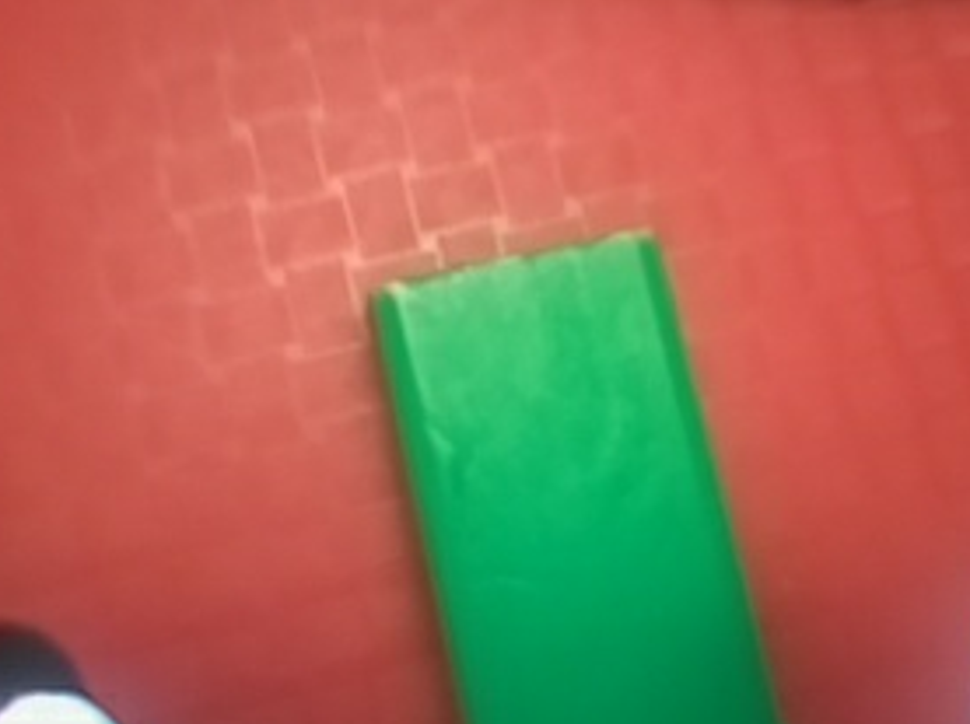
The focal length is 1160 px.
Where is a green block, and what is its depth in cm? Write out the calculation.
Location: (579, 582)
Edges: (440, 616), (740, 548)
Size in the image = √((740 - 440)² + (616 - 548)²) = 308 px
Actual size ≈ 2.9 cm
Distance from the camera = focal length × actual size / size in the image = 1160 × 2.9 / 308 = 10.9 cm
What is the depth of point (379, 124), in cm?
12.6
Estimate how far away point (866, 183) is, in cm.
13.6
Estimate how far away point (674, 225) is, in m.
0.130
